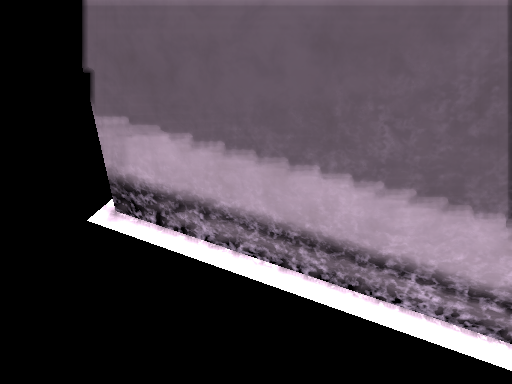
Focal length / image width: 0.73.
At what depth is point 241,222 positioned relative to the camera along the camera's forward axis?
205.3 cm

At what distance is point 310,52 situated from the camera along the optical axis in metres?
1.412

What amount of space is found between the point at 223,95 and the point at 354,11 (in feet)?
2.081

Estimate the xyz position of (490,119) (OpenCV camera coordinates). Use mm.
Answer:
(806, -249, 1304)

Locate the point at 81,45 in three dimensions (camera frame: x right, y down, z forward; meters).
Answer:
(-0.830, -0.697, 1.804)

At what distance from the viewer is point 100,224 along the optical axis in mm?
2330

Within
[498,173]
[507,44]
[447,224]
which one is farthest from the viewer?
[447,224]

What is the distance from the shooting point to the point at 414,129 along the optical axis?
1.422 meters

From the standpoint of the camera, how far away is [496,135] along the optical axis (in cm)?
132.5

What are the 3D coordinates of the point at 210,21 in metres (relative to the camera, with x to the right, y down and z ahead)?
(-0.179, -0.671, 1.493)

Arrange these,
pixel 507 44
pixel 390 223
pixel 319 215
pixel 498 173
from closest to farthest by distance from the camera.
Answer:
pixel 507 44
pixel 498 173
pixel 390 223
pixel 319 215

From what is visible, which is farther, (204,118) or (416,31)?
(204,118)

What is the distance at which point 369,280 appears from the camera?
6.332 ft

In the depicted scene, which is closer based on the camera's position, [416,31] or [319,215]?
[416,31]

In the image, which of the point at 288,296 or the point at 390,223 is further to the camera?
the point at 288,296

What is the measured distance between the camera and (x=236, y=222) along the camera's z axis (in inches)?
81.43

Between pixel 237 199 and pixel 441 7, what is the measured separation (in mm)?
1205

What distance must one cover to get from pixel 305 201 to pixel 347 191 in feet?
0.704

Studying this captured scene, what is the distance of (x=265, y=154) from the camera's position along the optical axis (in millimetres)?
1745

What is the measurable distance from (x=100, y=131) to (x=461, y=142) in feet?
5.758

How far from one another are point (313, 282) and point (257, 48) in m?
1.230

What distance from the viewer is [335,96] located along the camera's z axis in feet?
4.816

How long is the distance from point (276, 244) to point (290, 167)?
50.5 centimetres
